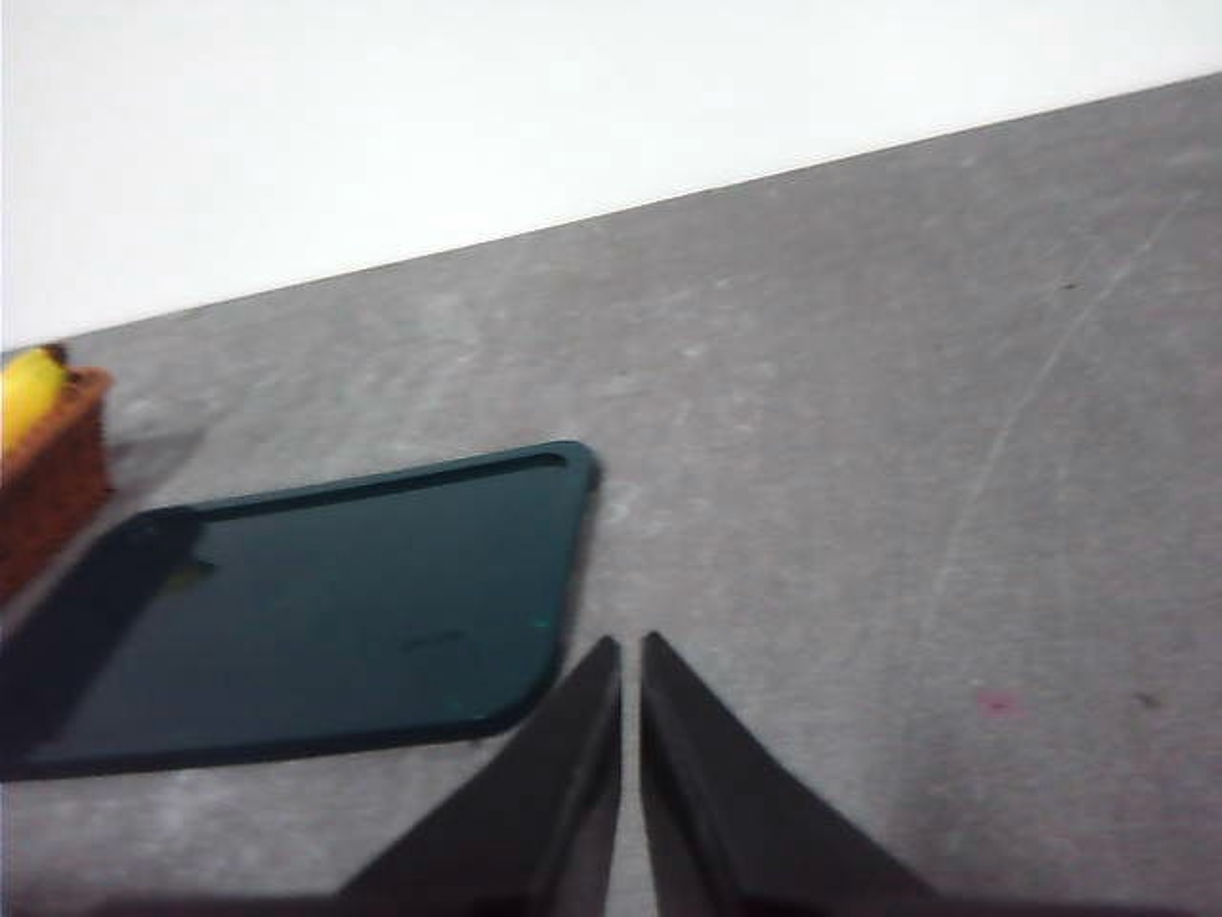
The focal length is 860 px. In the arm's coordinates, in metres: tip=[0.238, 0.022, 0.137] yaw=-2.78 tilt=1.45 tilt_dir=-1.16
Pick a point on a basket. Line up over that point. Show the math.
Basket: at (52, 478)
Where the gripper would land: below the image
Gap right in the image ~ -0.332 m
Gap up in the image ~ 0.296 m
Image right, in the arm's axes = (cos(yaw), sin(yaw)) = (cos(-2.78), sin(-2.78)) = (-0.935, -0.354)
Image up, in the arm's axes = (-sin(yaw), cos(yaw)) = (0.354, -0.935)
Move = gap right * image right + gap up * image up = -0.332 * (-0.935, -0.354) + 0.296 * (0.354, -0.935) = (0.415, -0.159) m
Goal = tip + move = (0.238, 0.022) + (0.415, -0.159) = (0.653, -0.137) m
Distance to move = sqrt(0.415**2 + (-0.159)**2) = 0.444 m
Lined up before the move (within 0.02 m)? 0.444 >= 0.02, so no
